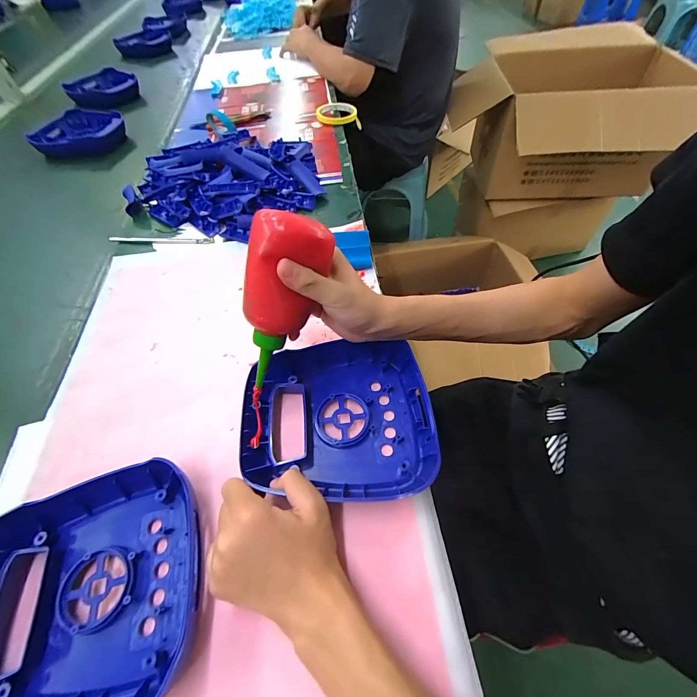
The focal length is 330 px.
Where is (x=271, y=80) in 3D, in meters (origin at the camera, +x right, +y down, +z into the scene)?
(-0.215, -0.746, 0.925)

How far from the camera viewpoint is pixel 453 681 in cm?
22.9

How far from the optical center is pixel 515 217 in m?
1.40

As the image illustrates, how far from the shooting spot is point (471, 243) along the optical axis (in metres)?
1.16

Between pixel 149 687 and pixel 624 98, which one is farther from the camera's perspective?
pixel 624 98

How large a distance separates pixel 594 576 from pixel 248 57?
1436mm

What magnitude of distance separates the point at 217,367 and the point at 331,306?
196 millimetres

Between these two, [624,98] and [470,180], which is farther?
[470,180]

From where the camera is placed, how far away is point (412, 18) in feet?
2.77

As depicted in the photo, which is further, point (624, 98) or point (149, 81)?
point (149, 81)

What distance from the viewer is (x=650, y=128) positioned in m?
0.88

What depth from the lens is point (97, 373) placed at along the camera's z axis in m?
0.40

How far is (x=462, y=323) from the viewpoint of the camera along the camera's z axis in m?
0.35

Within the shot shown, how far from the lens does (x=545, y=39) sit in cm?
118.6

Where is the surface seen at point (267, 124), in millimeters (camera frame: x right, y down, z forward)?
(-191, -525, 779)

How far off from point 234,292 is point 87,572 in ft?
1.09

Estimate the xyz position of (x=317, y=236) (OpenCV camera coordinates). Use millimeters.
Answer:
(-24, -88, 261)

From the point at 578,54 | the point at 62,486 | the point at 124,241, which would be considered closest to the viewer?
the point at 62,486

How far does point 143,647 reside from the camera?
252 millimetres

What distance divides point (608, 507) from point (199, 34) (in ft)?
6.32

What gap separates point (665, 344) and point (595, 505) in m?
0.18

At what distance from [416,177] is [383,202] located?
16.46 inches

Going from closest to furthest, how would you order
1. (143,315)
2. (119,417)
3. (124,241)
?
1. (119,417)
2. (143,315)
3. (124,241)
